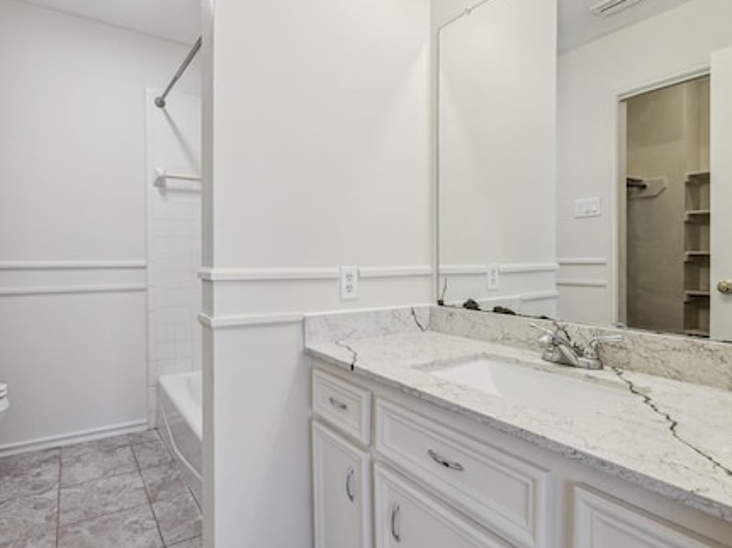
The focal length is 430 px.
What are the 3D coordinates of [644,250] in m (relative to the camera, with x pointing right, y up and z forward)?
(0.78, 0.07, 1.28)

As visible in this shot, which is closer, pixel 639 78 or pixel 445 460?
pixel 445 460

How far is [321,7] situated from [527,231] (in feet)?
3.56

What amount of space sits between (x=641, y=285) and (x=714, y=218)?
0.81 ft

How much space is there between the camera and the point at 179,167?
2745 millimetres

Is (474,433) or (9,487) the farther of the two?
(9,487)

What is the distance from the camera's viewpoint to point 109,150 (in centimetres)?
250

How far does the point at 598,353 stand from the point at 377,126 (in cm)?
106

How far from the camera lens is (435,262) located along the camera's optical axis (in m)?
1.82

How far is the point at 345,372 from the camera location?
131 cm

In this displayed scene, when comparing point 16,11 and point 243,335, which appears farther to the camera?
point 16,11

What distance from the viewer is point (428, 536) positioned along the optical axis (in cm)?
107

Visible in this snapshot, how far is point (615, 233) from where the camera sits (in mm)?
1343

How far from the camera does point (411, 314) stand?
1.77m

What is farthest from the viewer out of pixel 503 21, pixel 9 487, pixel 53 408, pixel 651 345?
pixel 53 408

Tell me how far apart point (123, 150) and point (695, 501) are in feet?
9.72

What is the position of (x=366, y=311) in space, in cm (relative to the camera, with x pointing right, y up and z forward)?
(-1, -13, 162)

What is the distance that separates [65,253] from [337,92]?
199cm

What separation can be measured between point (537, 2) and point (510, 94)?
0.30 meters

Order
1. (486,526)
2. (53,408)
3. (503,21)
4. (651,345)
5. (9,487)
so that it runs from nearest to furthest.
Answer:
(486,526) → (651,345) → (503,21) → (9,487) → (53,408)

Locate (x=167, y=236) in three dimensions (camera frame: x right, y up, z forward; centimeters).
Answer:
(-133, 25, 273)

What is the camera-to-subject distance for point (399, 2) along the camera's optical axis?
5.48 feet

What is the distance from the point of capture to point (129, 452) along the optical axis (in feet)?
7.95
